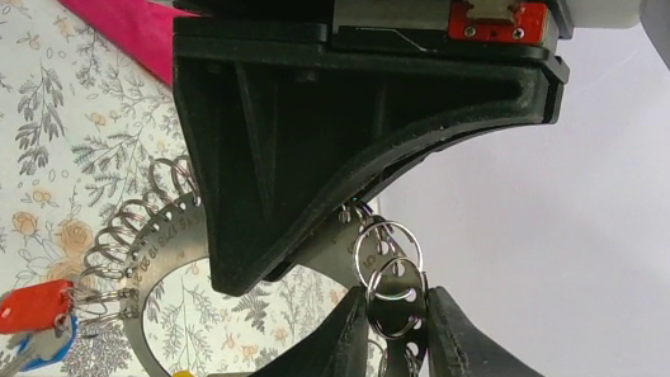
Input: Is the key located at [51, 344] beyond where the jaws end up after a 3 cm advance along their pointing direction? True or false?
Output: false
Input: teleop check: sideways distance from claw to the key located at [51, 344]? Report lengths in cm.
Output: 14.6 to the left
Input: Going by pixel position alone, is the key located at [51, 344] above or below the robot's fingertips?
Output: below
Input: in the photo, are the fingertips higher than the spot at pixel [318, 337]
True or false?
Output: true
